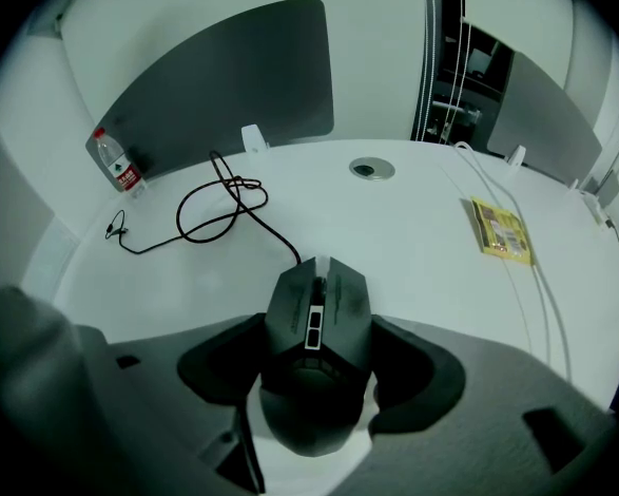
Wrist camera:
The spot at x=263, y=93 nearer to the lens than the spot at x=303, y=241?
no
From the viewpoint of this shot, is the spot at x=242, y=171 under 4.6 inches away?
no
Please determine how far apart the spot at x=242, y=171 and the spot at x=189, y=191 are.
That's roughly 4.2 inches.
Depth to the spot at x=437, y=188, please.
Close to 6.5 inches.
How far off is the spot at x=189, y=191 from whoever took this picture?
It's 9.5 inches away.
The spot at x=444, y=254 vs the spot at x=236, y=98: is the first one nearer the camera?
yes
